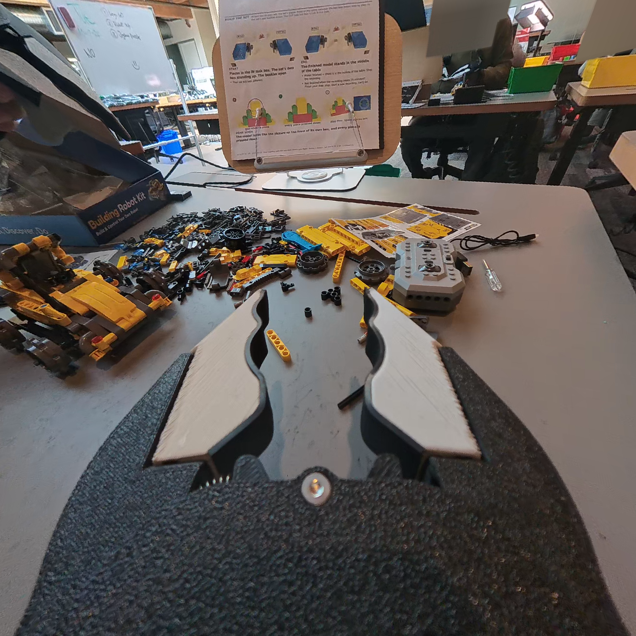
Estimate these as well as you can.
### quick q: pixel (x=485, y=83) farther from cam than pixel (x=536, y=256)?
yes

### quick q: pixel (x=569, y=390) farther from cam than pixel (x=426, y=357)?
yes

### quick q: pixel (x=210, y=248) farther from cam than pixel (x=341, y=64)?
no

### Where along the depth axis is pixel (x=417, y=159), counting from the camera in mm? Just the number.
1809

